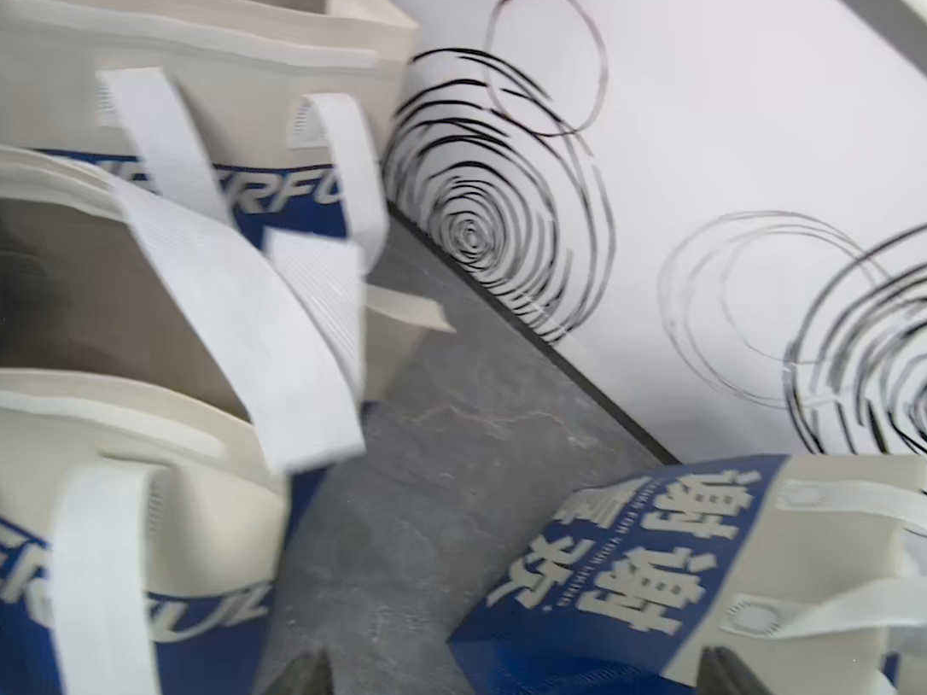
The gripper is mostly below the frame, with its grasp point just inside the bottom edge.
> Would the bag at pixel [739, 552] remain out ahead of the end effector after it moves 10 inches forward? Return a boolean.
False
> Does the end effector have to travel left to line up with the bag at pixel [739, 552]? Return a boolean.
False
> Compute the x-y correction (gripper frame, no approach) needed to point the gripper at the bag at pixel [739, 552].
Right 5.0 inches; down 6.1 inches
